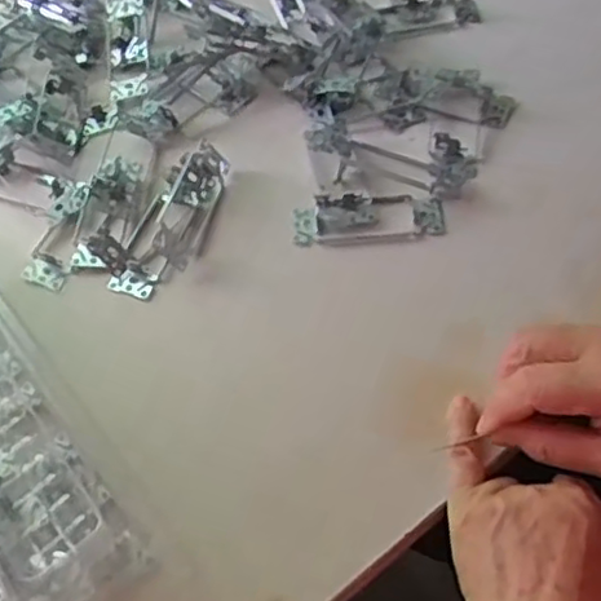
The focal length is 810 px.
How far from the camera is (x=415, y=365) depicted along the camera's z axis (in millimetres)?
517

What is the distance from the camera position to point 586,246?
52.4cm

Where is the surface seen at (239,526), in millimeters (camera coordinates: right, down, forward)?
(-36, 132, 477)

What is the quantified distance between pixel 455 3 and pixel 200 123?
9.31 inches

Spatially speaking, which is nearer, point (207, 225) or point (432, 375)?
point (432, 375)

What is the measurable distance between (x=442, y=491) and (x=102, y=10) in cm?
52.2

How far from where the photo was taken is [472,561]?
1.413 ft

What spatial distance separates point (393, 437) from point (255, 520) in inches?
3.79

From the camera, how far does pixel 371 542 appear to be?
45.4cm

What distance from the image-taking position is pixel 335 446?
0.501 meters

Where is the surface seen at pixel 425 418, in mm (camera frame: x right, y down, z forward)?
(76, 71, 496)

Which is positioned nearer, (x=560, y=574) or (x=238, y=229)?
(x=560, y=574)

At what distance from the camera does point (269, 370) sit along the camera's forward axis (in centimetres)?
53.6

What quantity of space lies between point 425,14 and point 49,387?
0.429 meters

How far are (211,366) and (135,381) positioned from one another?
0.051 m

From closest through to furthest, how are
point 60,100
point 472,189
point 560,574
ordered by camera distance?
point 560,574, point 472,189, point 60,100

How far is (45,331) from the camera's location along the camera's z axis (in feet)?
1.790

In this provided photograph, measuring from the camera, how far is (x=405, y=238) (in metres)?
0.560

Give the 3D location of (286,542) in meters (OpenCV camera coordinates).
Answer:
(-0.008, 0.138, 0.469)

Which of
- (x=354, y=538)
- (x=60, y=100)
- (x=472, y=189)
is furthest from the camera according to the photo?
(x=60, y=100)

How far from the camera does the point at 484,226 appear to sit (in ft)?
1.833

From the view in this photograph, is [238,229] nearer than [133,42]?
Yes

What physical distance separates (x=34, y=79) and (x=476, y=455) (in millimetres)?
482
